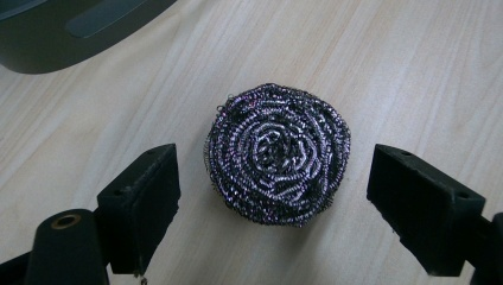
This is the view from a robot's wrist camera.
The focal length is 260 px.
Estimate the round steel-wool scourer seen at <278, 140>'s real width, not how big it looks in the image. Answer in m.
0.05 metres wide.
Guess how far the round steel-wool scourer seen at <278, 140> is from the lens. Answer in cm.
The camera is 10 centimetres from the round steel-wool scourer seen at <278, 140>.
